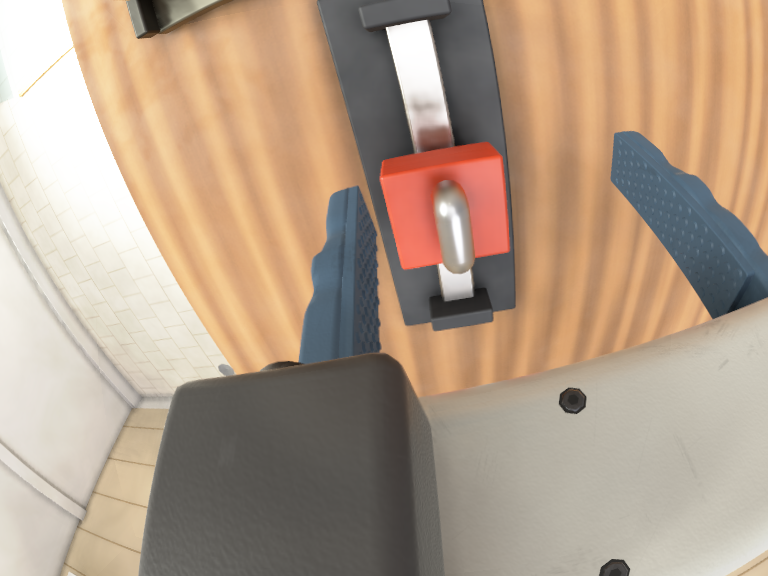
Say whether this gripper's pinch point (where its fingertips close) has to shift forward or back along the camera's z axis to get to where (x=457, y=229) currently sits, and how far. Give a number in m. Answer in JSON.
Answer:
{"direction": "forward", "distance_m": 0.020}

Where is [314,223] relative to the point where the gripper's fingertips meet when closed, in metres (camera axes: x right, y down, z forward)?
(-0.043, -0.015, 0.116)

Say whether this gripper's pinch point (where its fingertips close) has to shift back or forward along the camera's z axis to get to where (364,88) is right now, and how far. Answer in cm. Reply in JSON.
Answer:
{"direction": "forward", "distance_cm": 5.4}

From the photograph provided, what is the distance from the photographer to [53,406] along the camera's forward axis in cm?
118.5

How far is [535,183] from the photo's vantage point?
224mm

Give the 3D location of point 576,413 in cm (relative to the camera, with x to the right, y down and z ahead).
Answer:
(2.7, 1.8, 4.5)

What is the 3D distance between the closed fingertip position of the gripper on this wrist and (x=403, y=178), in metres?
0.044

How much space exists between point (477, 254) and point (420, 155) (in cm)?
6.0

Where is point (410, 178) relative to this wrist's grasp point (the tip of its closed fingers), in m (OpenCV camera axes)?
(0.018, -0.022, 0.035)

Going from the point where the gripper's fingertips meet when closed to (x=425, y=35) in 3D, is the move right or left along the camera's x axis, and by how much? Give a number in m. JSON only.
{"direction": "right", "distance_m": 0.027}

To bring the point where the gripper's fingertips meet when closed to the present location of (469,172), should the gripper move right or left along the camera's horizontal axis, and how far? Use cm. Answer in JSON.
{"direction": "right", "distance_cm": 4.6}

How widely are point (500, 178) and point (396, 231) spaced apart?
0.059 metres

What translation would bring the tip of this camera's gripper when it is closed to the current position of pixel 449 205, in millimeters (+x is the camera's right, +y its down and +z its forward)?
(33, -5, 16)

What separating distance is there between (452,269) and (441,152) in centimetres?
6.3

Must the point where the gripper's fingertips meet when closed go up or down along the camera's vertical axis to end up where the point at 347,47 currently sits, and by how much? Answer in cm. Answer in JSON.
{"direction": "up", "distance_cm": 10.4}

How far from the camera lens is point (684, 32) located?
145mm

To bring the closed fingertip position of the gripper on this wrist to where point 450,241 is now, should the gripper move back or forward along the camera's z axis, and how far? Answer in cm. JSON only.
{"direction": "forward", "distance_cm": 2.4}

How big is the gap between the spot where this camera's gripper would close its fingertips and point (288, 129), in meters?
0.117

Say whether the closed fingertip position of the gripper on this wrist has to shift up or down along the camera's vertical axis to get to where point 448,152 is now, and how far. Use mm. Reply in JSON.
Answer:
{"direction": "up", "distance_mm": 40}

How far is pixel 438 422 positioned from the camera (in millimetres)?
51
